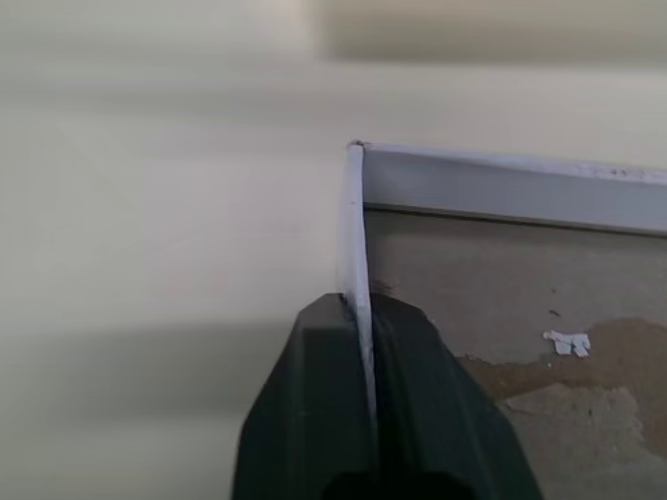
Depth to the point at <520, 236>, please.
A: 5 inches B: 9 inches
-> A
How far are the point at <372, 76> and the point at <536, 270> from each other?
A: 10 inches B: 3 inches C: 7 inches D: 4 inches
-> B
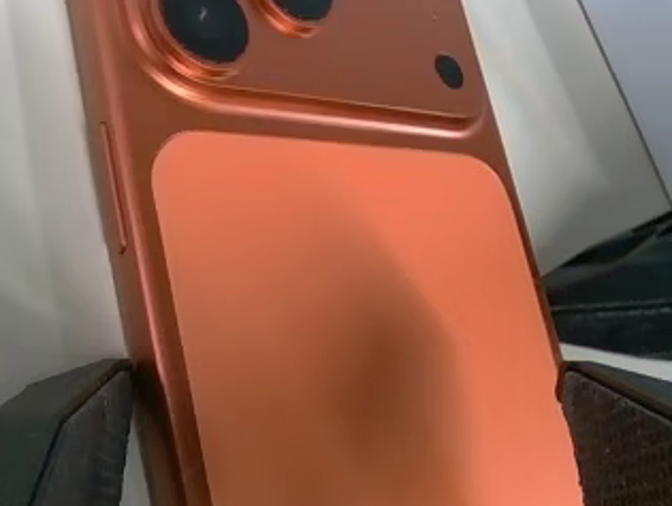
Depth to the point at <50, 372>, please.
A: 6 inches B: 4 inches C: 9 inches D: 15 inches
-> B
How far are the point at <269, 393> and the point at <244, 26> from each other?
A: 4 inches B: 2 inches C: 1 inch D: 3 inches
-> B
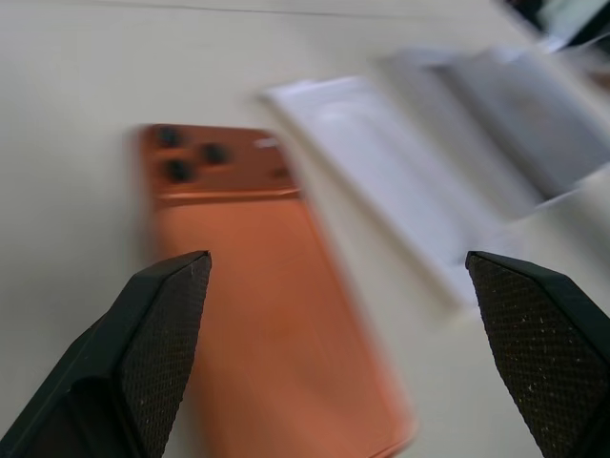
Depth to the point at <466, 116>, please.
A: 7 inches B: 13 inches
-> B
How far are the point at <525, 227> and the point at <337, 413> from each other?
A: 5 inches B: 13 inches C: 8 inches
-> C
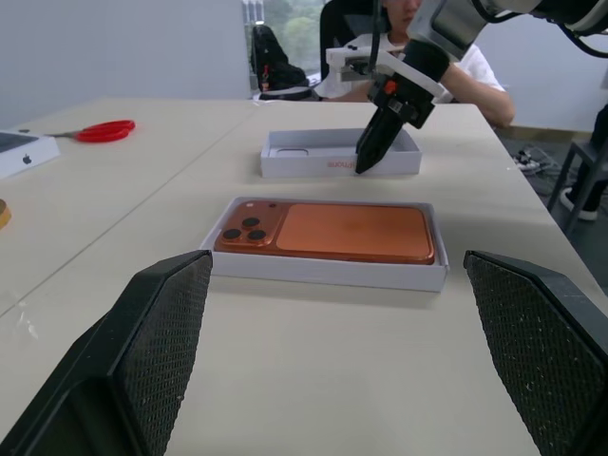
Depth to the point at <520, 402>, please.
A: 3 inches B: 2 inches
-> A
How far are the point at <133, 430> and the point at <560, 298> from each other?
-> 3 inches.
